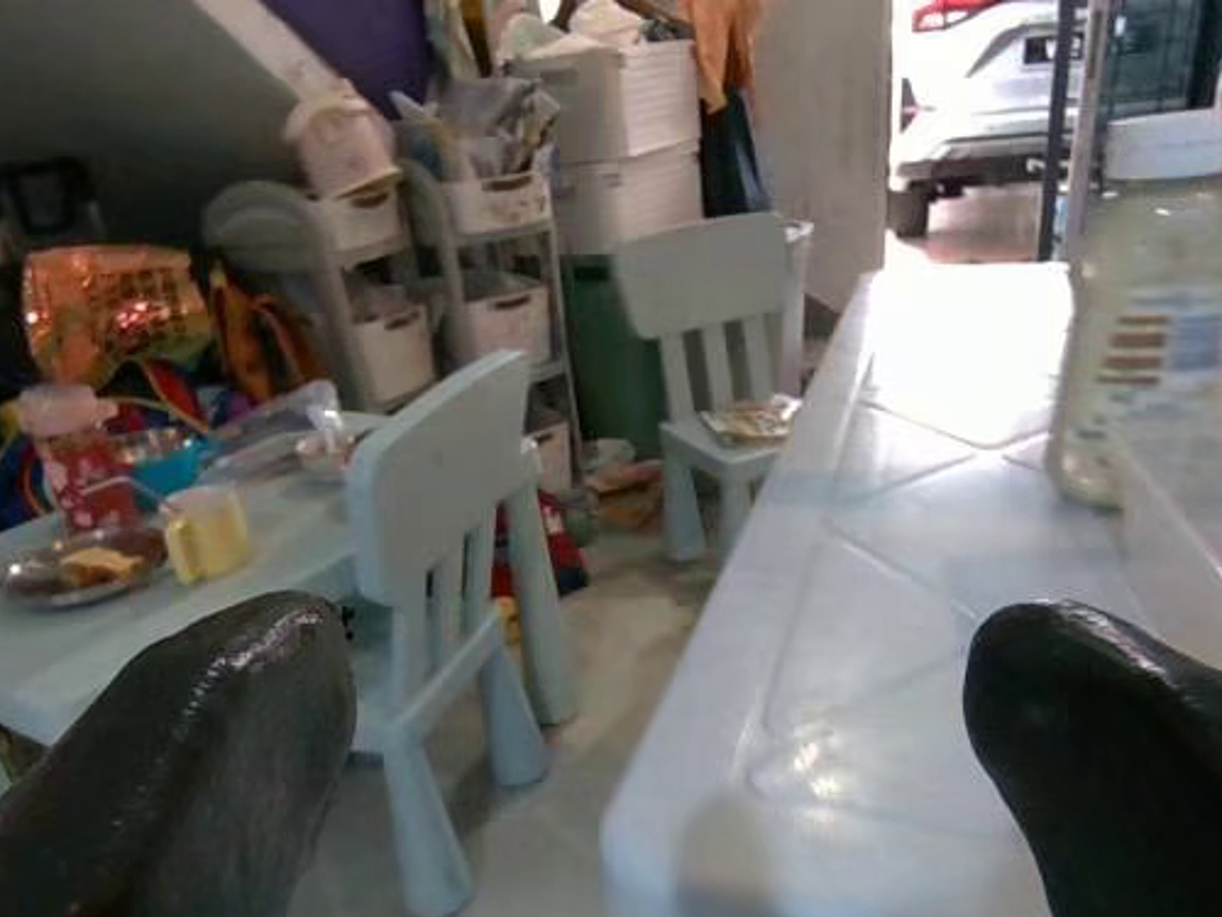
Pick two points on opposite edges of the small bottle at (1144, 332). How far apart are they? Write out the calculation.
Real size ~ 13.6 cm
Endpoints: (1112, 506), (1186, 114)
Size in the image = sqrt((1186 - 1112)**2 + (506 - 114)**2) = 399 px
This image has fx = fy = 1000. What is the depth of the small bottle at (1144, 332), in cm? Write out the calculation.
Depth = focal length * real size / size in the image = 1000 * 13.6 / 399 = 34.1 cm
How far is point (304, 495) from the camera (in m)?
1.24
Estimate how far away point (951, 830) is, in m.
0.24
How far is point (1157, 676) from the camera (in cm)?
7.6
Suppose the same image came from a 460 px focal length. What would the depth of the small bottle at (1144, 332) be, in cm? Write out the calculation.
Depth = focal length * real size / size in the image = 460 * 13.6 / 399 = 15.7 cm
